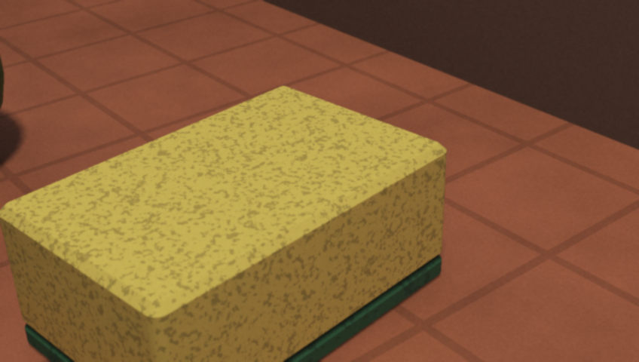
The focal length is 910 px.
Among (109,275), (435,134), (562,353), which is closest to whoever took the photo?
(109,275)

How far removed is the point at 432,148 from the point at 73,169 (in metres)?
0.139

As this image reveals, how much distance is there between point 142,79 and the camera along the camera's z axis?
38.0cm

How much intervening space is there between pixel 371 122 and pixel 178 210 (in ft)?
0.208

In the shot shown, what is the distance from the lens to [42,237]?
0.658 ft

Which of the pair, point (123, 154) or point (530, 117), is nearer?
point (123, 154)

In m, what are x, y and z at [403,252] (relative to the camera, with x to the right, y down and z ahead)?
(0.021, 0.018, 0.233)

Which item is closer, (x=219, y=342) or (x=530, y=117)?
(x=219, y=342)

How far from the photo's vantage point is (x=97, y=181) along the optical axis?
0.220 m

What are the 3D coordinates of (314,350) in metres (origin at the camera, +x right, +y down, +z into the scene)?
(-0.001, 0.040, 0.218)

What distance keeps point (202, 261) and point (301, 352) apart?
1.62 inches

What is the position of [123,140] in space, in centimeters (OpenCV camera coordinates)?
(-7.1, -1.5, 33.0)

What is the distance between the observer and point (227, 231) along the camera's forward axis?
0.653 feet

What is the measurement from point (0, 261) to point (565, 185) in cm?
17.5

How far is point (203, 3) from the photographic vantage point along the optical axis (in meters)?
0.466

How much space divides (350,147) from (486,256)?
57 mm

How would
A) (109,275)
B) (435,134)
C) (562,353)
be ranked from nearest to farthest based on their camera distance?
(109,275) < (562,353) < (435,134)

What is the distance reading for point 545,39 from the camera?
57.2cm

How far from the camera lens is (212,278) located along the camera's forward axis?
18.5 cm

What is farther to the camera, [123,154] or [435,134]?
[435,134]

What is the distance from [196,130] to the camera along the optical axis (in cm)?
24.3

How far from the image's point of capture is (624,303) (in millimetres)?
238
